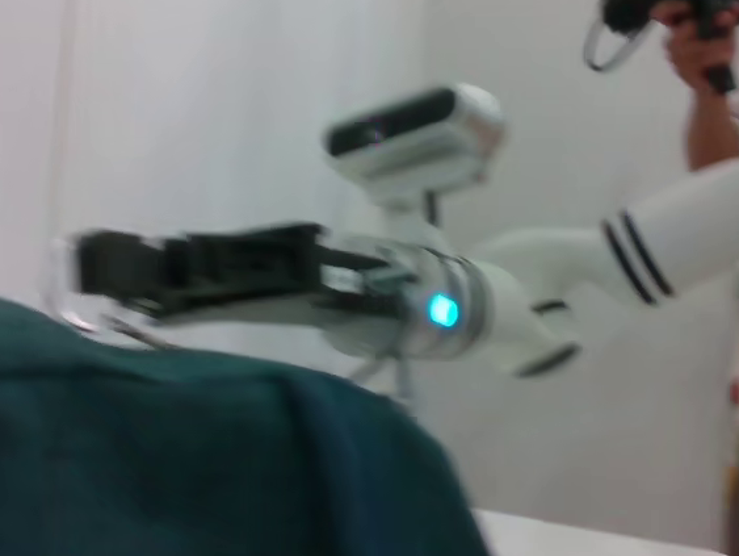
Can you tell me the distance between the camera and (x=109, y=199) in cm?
71.9

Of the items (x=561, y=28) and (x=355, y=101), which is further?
(x=561, y=28)

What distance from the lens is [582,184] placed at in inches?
63.72

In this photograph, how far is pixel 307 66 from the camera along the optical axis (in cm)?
113.2

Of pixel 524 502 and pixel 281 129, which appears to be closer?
pixel 281 129

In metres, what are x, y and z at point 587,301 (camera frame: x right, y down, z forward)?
(0.436, 0.047, 1.607)

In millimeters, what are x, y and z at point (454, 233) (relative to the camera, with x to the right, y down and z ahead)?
(179, -94, 1674)

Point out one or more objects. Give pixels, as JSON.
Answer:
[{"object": "person", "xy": [704, 87]}]

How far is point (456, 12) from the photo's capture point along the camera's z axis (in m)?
1.70

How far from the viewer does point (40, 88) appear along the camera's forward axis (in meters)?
0.63

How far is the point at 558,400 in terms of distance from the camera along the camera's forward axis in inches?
63.29

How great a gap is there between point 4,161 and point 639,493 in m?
1.34

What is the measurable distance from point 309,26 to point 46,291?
625 millimetres

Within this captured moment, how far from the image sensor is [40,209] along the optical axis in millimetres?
636

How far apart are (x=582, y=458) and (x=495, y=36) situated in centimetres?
87.9

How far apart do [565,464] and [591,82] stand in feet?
2.52

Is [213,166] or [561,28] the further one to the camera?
[561,28]

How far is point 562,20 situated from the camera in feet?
5.40
